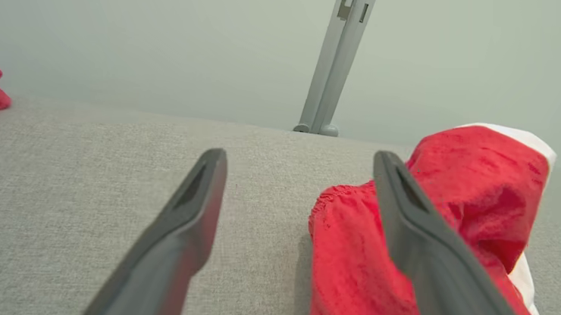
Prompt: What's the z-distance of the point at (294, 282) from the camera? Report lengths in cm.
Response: 24.8

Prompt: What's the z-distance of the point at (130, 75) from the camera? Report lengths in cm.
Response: 65.9

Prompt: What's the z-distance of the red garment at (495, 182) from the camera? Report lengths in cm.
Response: 18.4

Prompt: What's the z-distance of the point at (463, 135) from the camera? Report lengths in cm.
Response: 21.5

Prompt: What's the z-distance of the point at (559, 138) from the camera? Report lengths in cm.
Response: 92.1

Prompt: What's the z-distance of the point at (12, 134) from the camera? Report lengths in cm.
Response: 31.1

